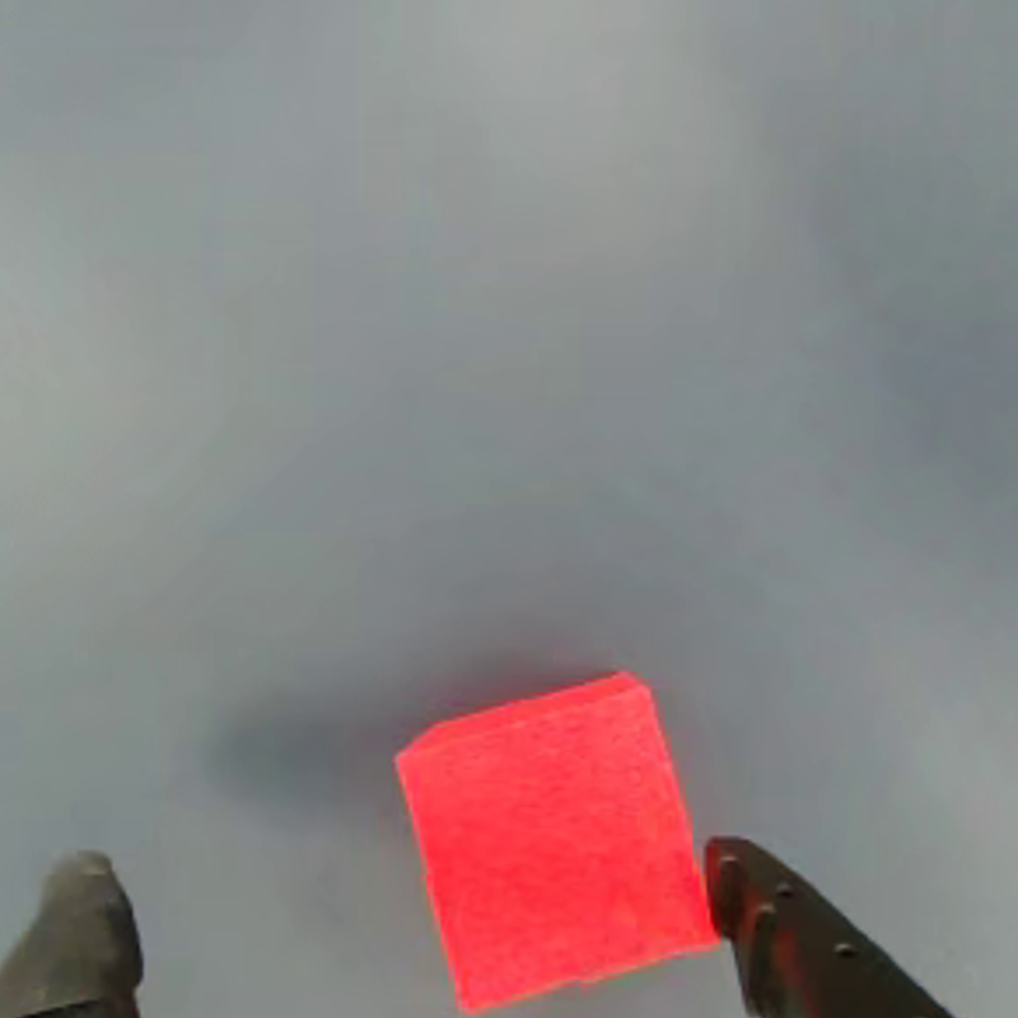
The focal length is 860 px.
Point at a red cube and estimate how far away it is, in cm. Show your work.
Pixel: (554, 834)
Opposite edges: (426, 875), (683, 807)
Size in pixels = √((683 - 426)² + (875 - 807)²) = 266 px
True size ≈ 3.8 cm
Distance from the camera = focal length × true size / size in pixels = 860 × 3.8 / 266 = 12.3 cm
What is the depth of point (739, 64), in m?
0.17
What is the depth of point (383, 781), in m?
0.16
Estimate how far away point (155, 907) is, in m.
0.15
